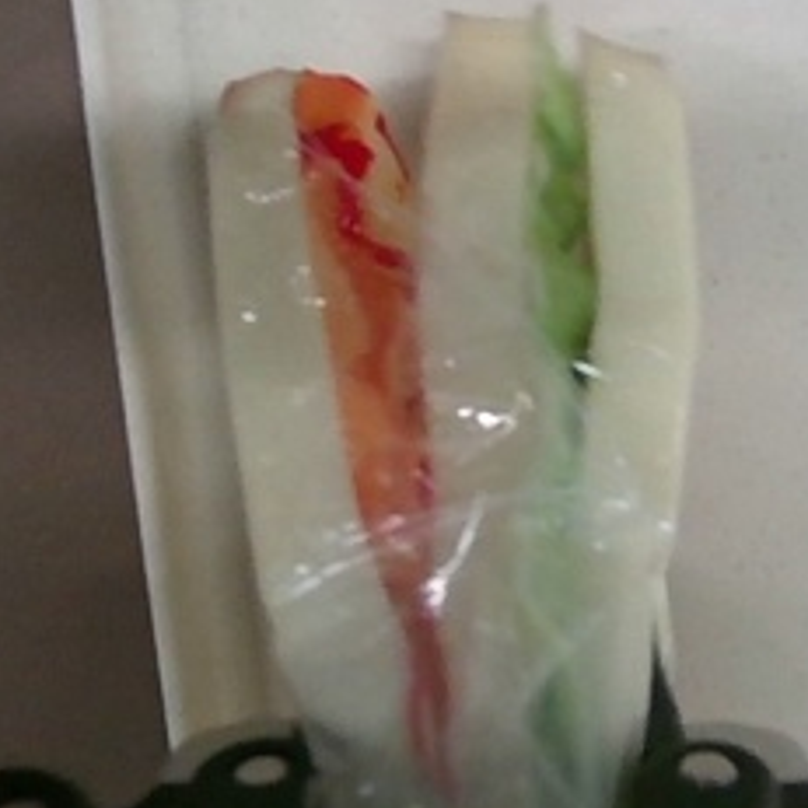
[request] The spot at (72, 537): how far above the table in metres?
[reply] 0.000
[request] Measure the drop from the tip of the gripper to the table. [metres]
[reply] 0.037
